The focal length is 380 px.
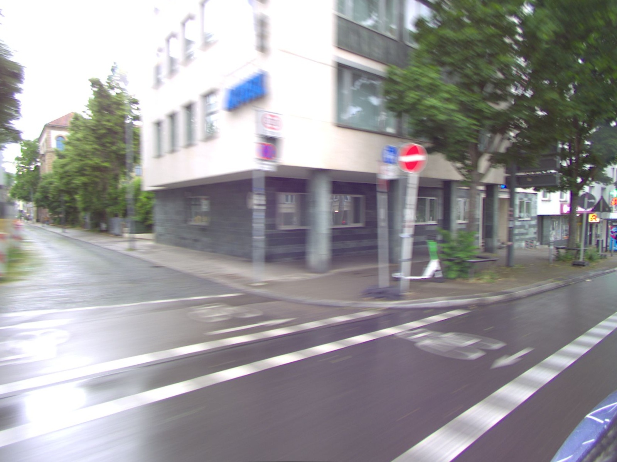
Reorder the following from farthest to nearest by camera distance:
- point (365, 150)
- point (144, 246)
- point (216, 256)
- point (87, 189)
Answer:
point (87, 189)
point (144, 246)
point (216, 256)
point (365, 150)

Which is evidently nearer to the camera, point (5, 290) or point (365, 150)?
point (5, 290)

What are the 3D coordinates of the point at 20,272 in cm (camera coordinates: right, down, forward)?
(-786, 110, 1010)

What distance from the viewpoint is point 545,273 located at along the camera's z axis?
1227cm

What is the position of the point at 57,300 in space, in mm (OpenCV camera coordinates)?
(-4763, 1264, 7066)

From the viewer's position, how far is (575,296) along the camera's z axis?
897 centimetres

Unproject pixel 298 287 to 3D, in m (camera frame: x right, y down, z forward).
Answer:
(-0.24, 1.27, 8.92)

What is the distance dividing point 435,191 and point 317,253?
10669mm

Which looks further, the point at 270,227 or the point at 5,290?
the point at 270,227

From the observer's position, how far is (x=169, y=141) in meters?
16.3

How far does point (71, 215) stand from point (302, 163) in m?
56.3

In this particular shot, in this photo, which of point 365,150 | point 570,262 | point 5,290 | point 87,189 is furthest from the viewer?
point 87,189

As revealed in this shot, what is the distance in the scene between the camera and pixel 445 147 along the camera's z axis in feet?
33.2

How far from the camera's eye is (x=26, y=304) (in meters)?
6.63

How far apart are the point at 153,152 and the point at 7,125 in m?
6.76

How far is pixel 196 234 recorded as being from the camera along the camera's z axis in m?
18.0

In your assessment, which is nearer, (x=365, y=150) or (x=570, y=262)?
(x=365, y=150)

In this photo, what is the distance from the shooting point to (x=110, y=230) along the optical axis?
32.6 metres

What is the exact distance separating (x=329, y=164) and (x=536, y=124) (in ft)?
17.5

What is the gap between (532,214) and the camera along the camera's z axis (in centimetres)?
2699

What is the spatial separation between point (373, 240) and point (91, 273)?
1092 centimetres

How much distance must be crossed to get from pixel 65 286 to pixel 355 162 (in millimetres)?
8269

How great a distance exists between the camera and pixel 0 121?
14774 millimetres
